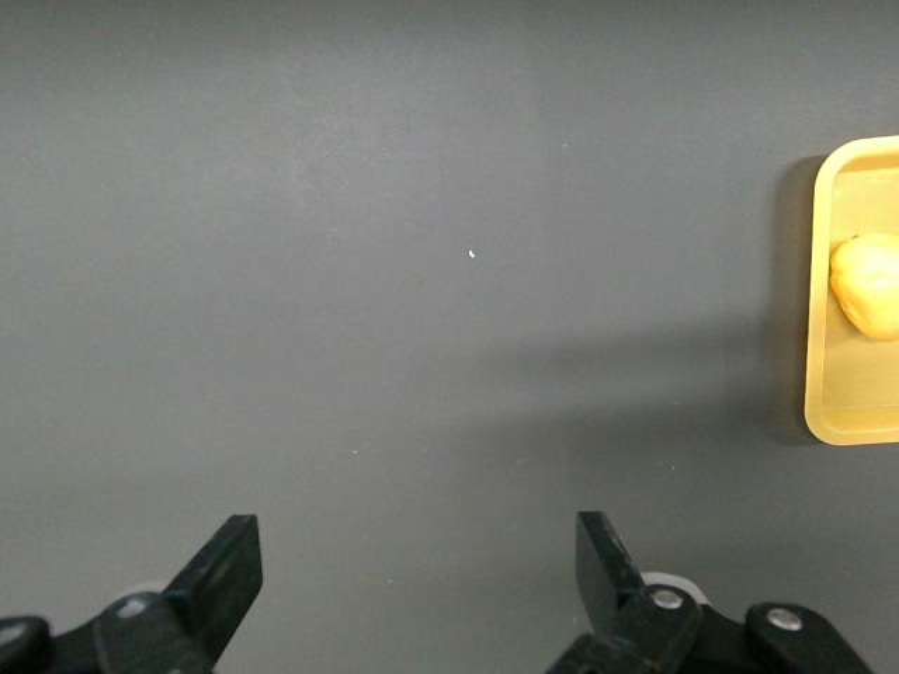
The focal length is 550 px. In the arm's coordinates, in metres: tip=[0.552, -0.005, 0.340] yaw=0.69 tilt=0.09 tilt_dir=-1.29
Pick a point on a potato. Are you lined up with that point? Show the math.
Potato: pixel (870, 285)
Going straight down, the gripper lands at: (455, 348)
Offset right in the picture ≈ 0.333 m
Offset up in the picture ≈ 0.056 m
Picture right, in the arm's axes = (cos(yaw), sin(yaw)) = (cos(0.69), sin(0.69)) = (0.771, 0.637)
Picture up, in the arm's axes = (-sin(yaw), cos(yaw)) = (-0.637, 0.771)
Move = offset right × picture right + offset up × picture up = 0.333 × (0.771, 0.637) + 0.056 × (-0.637, 0.771) = (0.221, 0.255) m
Goal = tip + move = (0.552, -0.005) + (0.221, 0.255) = (0.773, 0.250) m
Distance to move = √(0.221² + 0.255²) = 0.337 m
Lined up (within 0.02 m)? 0.337 ≥ 0.02, so no
